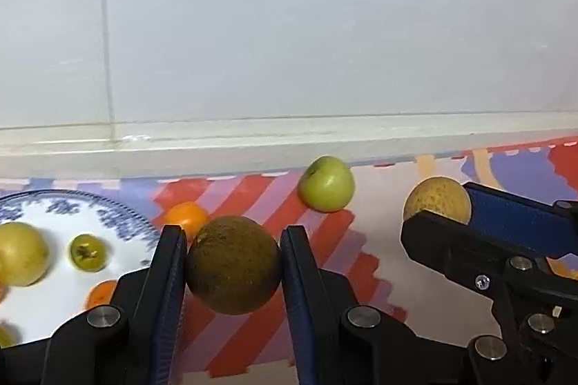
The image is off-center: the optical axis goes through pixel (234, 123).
In cm, what is the displacement from the camera's optical center to the pear? Use the axes x right, y down, z forward.
(7.6, 2.6, 14.3)
